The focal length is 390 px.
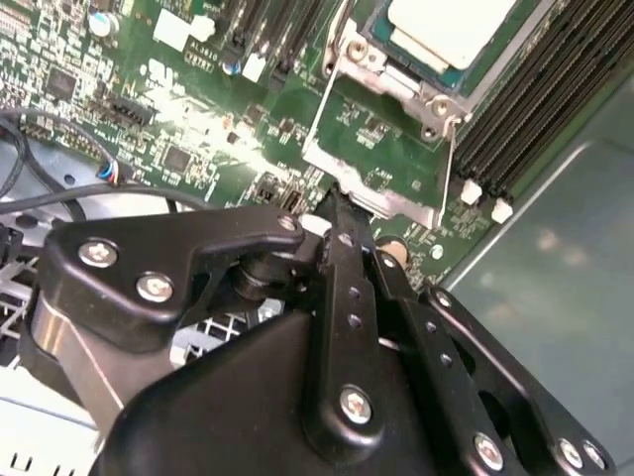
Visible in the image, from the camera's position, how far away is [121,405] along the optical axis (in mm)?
58

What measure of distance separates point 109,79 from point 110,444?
172 millimetres

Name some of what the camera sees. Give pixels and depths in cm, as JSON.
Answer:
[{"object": "cpu cover", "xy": [347, 167], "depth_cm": 19.7}]

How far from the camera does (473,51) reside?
0.164 meters

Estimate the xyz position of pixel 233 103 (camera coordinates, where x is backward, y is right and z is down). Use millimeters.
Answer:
(-181, -38, -61)

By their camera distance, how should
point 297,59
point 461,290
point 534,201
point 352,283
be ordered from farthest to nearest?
1. point 461,290
2. point 534,201
3. point 297,59
4. point 352,283

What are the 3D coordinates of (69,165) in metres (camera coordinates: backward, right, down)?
(-0.206, -0.130, -0.038)

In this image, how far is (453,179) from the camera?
19.3cm

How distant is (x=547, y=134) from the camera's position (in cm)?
18.7

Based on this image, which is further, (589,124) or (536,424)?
(589,124)

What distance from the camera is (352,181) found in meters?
0.197

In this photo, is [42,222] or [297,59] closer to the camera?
[297,59]

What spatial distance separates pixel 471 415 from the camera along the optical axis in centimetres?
7.2

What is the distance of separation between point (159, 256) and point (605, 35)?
0.661 feet

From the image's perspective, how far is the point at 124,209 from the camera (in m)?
0.222

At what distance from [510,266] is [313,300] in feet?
0.458

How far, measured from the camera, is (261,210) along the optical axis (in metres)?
0.116

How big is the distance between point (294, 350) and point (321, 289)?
2.2 centimetres
